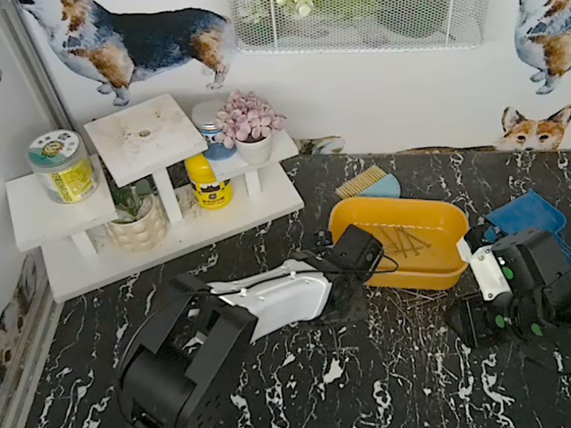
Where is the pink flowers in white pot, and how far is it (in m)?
(245, 124), 0.931 m
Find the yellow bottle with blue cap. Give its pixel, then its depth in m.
(213, 194), 1.096 m
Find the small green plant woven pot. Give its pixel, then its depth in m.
(139, 222), 1.028 m
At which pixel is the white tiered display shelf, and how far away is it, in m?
(171, 195), 1.058 m
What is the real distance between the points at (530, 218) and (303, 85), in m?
0.51
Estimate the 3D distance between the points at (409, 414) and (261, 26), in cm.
62.2
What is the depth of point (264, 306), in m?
0.60
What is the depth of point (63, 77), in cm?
110.7
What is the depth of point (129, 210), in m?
1.06
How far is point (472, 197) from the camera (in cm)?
117.8
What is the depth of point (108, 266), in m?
1.06
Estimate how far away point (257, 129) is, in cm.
93.9
